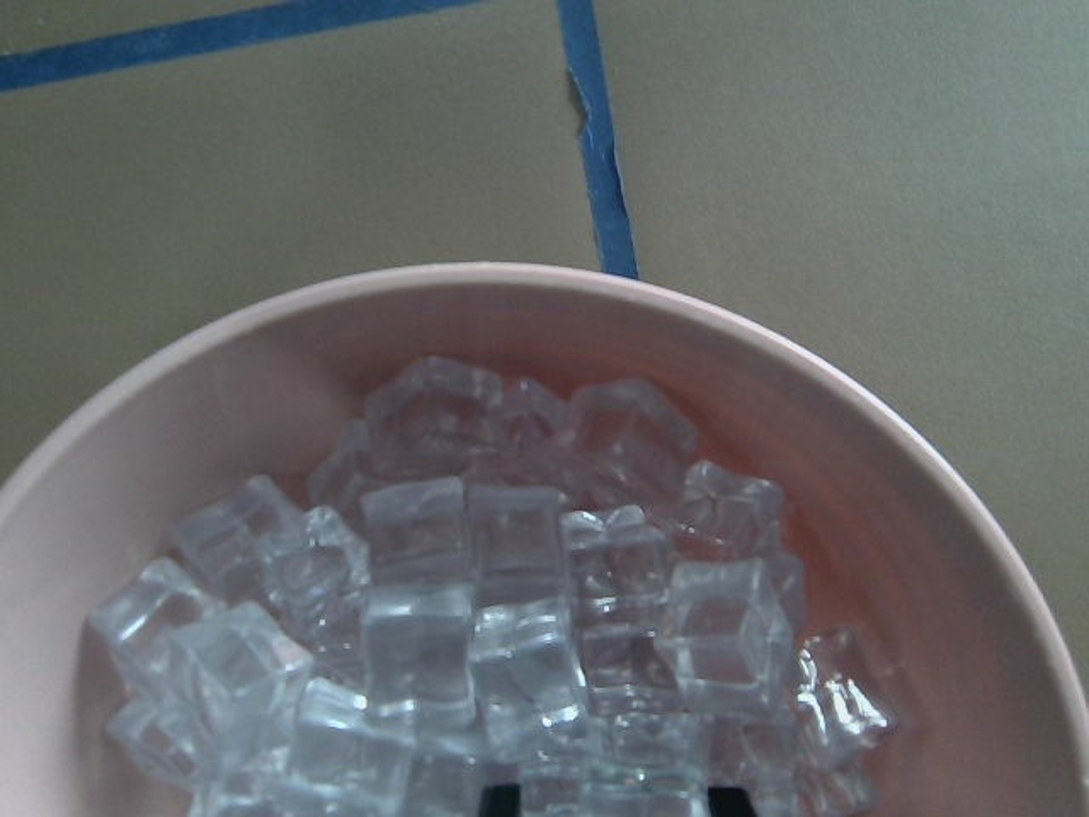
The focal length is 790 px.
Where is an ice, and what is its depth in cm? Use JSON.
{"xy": [160, 603], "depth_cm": 17.0}
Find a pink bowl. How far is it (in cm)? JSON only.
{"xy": [909, 560], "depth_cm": 14.9}
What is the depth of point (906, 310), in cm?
22.3
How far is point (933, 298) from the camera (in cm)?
22.3
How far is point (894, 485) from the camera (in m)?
0.136
